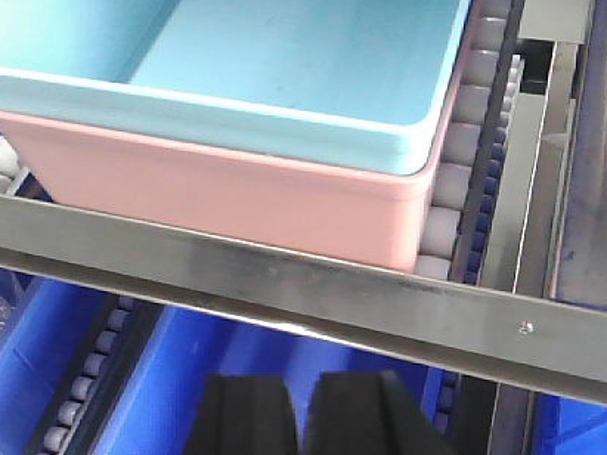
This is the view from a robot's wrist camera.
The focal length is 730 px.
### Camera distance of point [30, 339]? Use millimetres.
approx. 872 millimetres

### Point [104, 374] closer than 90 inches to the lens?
yes

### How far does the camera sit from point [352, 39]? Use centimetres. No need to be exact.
approx. 49 centimetres

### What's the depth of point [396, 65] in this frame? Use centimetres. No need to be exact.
approx. 47 centimetres

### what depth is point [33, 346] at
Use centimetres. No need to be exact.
approx. 88 centimetres

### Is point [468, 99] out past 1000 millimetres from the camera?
no

